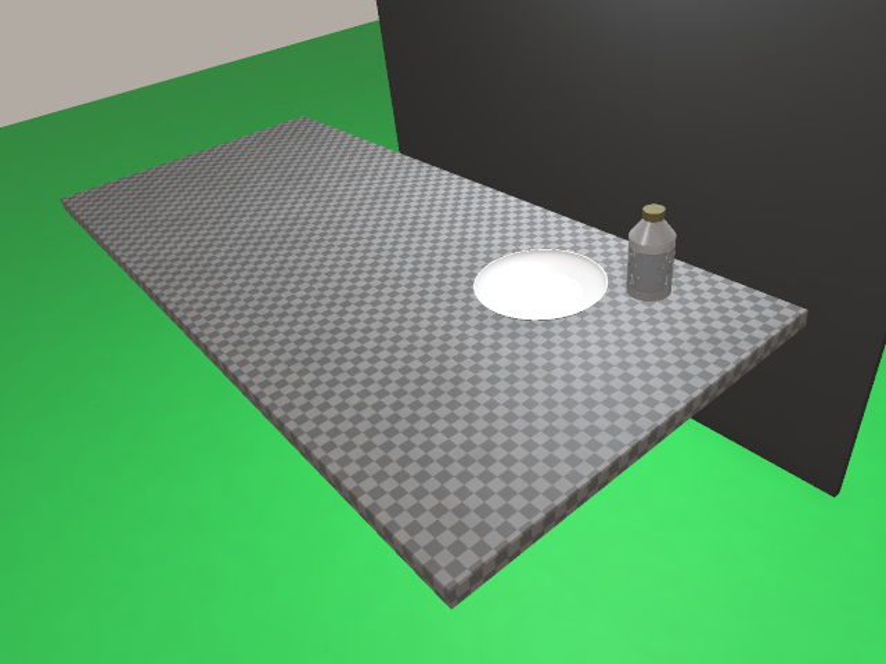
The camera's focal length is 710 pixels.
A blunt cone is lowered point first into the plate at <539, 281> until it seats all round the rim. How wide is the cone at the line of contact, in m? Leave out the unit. 0.197
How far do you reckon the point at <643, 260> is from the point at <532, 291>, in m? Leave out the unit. 0.174
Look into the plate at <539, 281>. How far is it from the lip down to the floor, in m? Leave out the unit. 0.021
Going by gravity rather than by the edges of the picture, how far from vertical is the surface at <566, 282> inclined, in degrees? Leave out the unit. 88
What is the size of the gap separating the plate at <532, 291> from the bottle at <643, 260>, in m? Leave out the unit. 0.028
